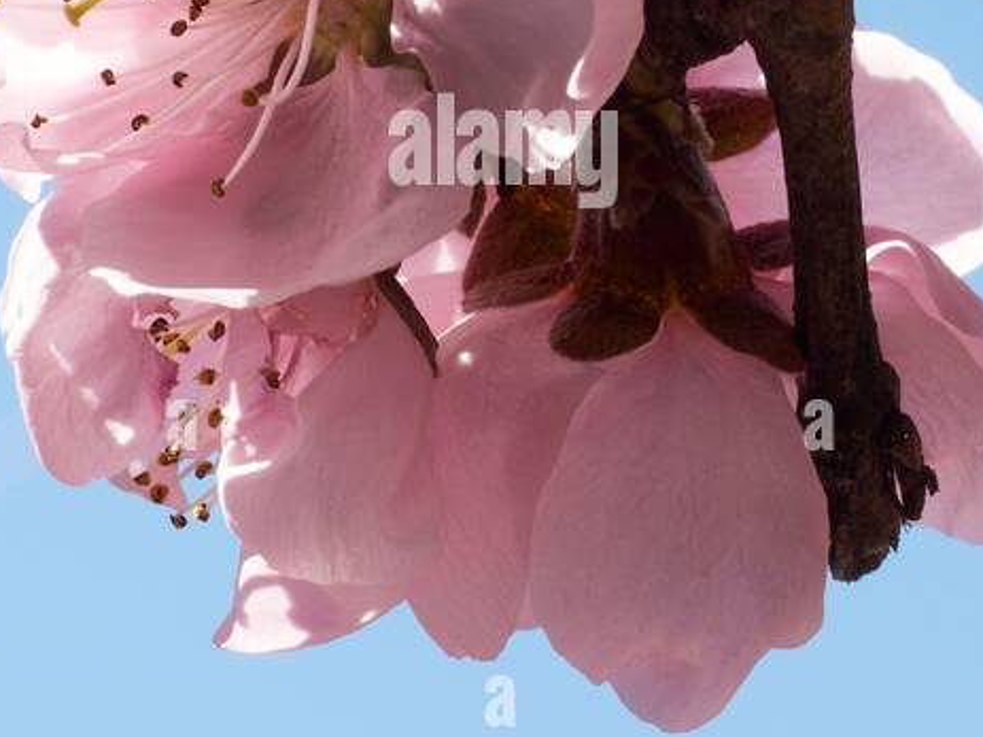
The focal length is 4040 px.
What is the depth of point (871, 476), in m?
0.188
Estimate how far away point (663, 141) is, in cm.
19.2
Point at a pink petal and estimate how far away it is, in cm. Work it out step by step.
Pixel: (680, 527)
Edges: (659, 727), (693, 323)
Size in pixels = √((693 − 659)² + (727 − 323)²) = 405 px
Physical size ≈ 1.9 cm
Depth = focal length × physical size ÷ size in pixels = 4040 × 1.9 ÷ 405 = 19.0 cm
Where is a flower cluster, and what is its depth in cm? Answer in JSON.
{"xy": [353, 22], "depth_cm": 19.6}
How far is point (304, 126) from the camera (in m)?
0.192
